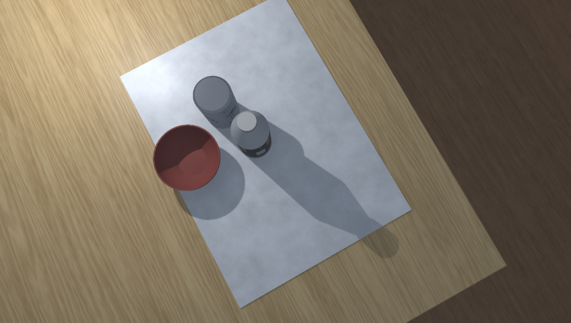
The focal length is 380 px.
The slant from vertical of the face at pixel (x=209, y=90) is 90 deg.
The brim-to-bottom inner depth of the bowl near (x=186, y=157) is 5 centimeters.
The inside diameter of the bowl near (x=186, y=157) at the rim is 12 centimeters.
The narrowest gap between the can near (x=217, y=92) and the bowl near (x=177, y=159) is 2 centimeters.
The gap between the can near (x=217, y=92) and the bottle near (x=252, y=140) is 2 centimeters.
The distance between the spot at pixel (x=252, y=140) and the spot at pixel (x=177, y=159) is 20 centimeters.
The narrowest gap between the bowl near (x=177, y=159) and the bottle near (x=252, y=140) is 3 centimeters.
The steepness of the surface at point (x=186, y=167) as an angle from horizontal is 0 deg.
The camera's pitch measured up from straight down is 8 deg.
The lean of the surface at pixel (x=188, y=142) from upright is 51 deg.
